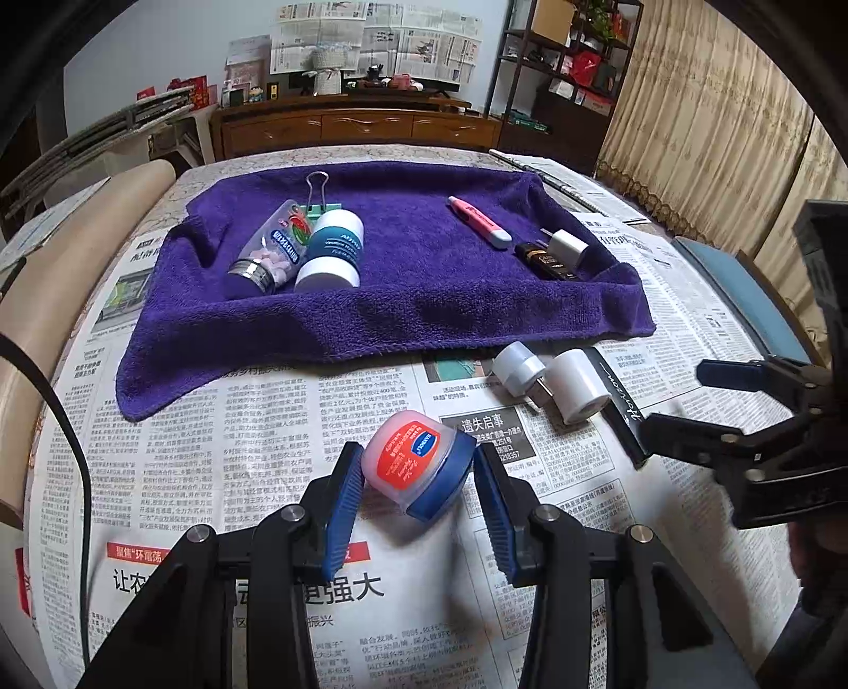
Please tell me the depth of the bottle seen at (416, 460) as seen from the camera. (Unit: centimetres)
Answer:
10.1 centimetres, roughly.
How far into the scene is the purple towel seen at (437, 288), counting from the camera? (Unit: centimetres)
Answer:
The purple towel seen at (437, 288) sits about 15.7 centimetres away.
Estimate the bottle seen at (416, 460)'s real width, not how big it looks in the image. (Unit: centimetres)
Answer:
Probably around 3.4 centimetres.
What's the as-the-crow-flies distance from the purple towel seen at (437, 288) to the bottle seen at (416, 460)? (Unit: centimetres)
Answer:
Approximately 8.9 centimetres.
